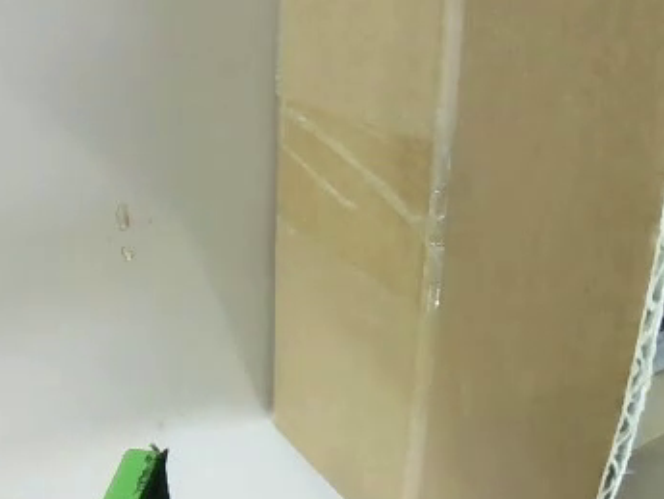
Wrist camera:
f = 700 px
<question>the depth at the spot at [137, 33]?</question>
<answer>0.232 meters</answer>
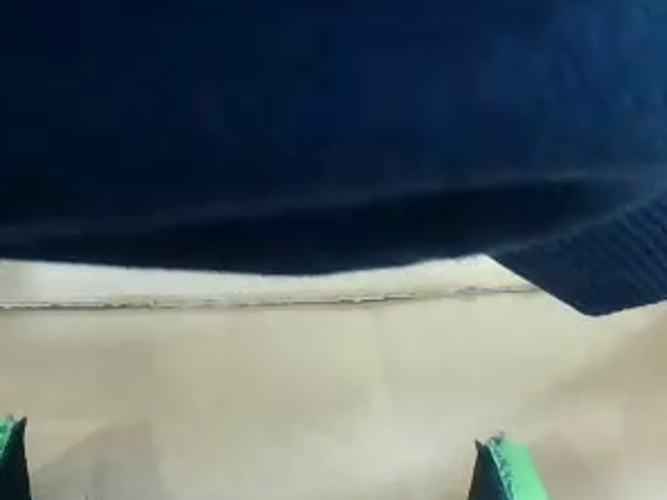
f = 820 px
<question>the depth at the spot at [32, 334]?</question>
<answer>0.176 meters</answer>
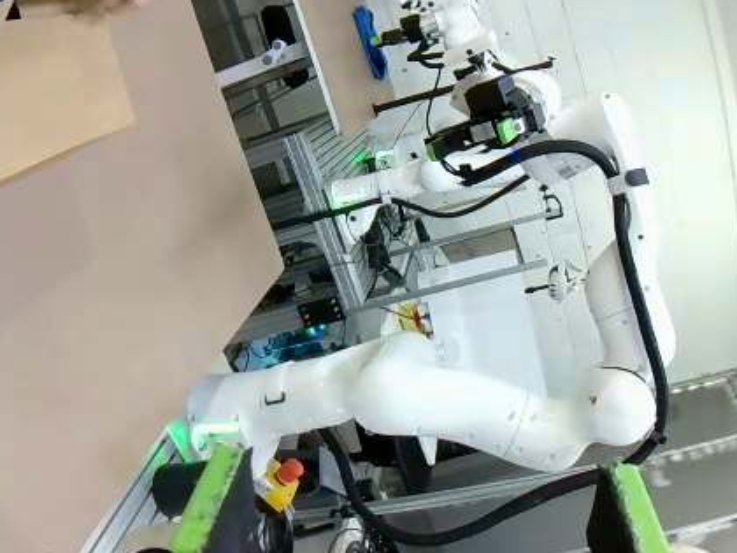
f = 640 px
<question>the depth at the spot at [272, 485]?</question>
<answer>1.051 meters</answer>
